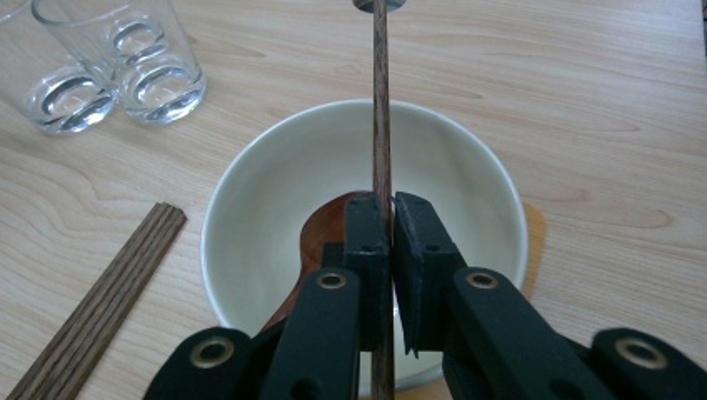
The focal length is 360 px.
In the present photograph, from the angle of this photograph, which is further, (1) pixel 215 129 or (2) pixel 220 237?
(1) pixel 215 129

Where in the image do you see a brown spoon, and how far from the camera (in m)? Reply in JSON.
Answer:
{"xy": [329, 220], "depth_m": 0.175}

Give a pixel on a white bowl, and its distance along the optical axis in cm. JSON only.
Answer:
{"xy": [250, 175], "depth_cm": 16.0}

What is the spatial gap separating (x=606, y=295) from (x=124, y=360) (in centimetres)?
24.5

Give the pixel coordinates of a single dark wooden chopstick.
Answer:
(381, 100)

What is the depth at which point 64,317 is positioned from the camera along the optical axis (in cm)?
19.8

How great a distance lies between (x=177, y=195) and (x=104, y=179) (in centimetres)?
6.0

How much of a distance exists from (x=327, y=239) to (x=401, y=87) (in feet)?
0.492

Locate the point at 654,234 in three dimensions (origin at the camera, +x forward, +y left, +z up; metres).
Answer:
(0.192, -0.162, -0.018)

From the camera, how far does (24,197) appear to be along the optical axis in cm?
24.5

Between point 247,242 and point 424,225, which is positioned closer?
point 424,225

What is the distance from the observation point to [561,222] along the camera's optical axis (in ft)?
0.656

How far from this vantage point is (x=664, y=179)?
0.682ft

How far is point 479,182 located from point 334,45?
200mm

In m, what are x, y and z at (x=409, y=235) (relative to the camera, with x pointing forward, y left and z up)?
(0.083, -0.013, -0.008)

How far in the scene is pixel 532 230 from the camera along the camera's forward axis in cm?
19.7

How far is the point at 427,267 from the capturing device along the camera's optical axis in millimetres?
74

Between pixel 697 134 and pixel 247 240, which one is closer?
pixel 247 240

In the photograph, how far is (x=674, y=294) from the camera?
0.176m

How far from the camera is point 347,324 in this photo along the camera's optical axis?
0.059 m
